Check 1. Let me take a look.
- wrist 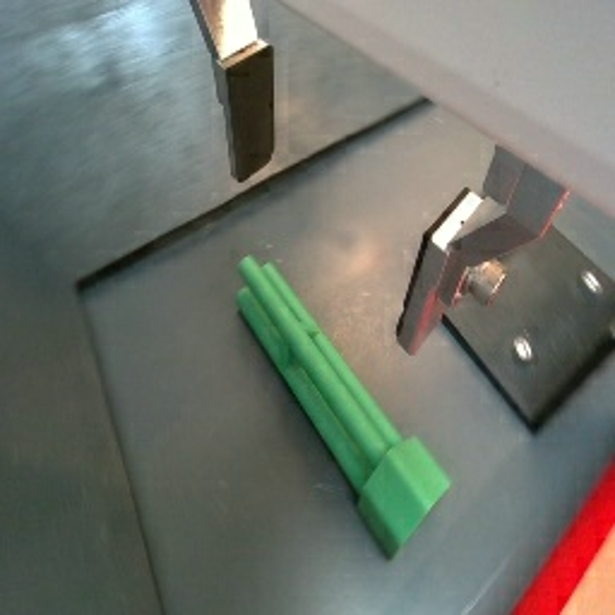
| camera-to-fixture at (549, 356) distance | 236 millimetres |
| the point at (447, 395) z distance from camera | 232 millimetres |
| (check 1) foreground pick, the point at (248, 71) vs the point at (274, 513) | the point at (248, 71) |
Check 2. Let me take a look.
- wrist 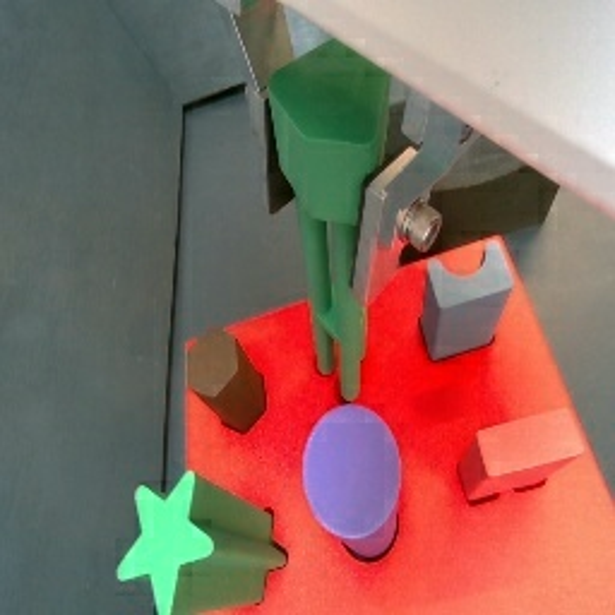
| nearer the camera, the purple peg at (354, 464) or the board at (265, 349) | the purple peg |
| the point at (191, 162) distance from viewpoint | 422 millimetres |
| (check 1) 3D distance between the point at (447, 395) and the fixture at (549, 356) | 69 millimetres |
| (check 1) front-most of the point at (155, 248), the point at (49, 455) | the point at (49, 455) |
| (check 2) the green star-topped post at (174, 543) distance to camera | 126 millimetres |
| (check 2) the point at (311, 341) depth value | 255 millimetres |
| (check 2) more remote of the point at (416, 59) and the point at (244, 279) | the point at (244, 279) |
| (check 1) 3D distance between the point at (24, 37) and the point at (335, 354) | 247 millimetres |
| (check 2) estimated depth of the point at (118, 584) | 247 millimetres |
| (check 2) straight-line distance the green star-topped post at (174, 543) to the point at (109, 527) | 165 millimetres |
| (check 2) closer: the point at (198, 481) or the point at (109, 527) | the point at (198, 481) |
